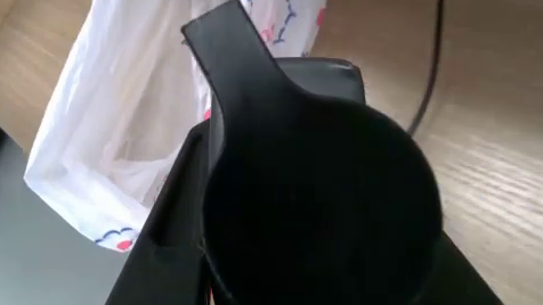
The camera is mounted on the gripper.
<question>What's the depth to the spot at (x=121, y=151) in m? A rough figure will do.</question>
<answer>0.38</answer>
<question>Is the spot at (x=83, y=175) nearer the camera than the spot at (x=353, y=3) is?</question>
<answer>Yep.</answer>
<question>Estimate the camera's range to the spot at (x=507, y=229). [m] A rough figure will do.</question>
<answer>0.26</answer>
